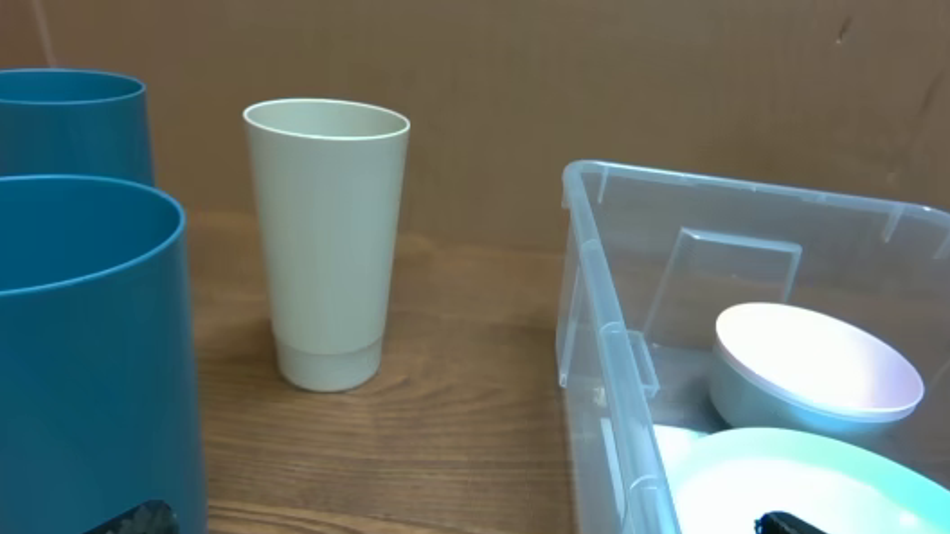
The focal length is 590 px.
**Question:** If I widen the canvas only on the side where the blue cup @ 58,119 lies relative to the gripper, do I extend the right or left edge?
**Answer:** Left

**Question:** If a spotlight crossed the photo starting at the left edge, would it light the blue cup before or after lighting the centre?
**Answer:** Before

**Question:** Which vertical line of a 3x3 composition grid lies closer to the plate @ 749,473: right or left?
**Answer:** Right

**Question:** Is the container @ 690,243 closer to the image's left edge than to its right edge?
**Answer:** No

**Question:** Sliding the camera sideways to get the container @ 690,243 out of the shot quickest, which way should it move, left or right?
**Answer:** Left

